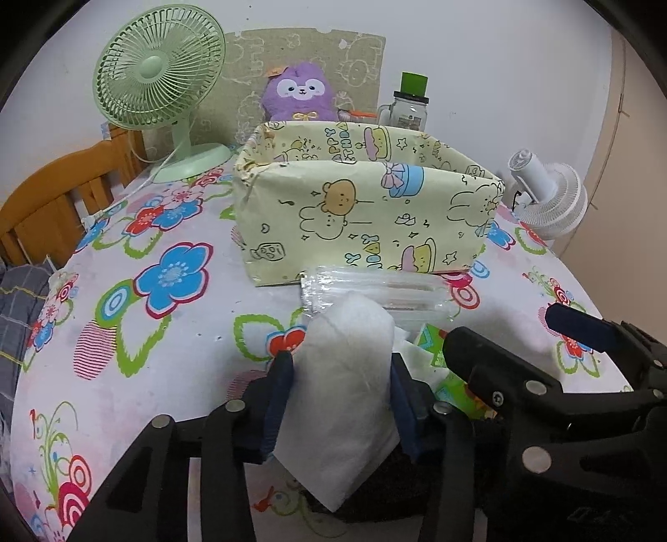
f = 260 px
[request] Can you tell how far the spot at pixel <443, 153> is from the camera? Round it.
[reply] Close to 22 centimetres.
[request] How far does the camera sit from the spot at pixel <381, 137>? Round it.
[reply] Around 25 centimetres.
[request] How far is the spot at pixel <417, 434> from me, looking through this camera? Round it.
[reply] 7 centimetres, roughly.
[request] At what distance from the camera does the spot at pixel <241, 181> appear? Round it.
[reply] The spot at pixel <241, 181> sits about 12 centimetres away.
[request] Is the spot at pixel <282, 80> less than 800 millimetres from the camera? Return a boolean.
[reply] true
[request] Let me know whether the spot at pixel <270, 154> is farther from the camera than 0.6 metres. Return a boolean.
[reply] false
